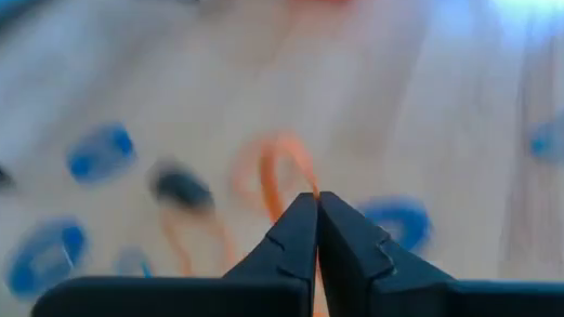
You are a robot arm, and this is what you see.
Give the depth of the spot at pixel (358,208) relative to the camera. 260mm.
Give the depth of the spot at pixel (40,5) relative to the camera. 504mm.
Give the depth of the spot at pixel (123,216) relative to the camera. 279mm.
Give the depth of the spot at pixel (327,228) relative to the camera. 85mm.
